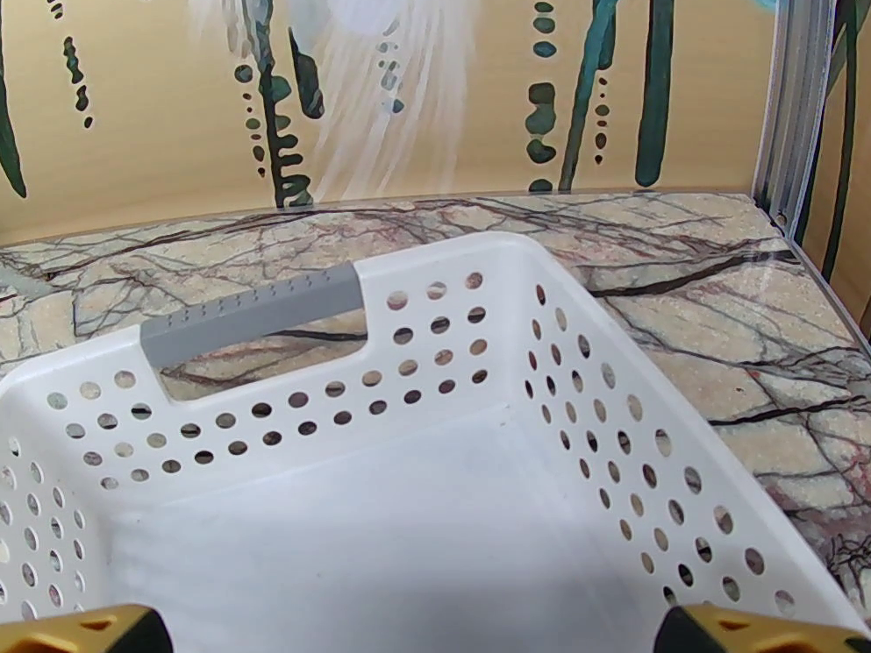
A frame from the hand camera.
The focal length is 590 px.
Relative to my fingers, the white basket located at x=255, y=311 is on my left.
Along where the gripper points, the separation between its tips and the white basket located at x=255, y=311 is 117mm.
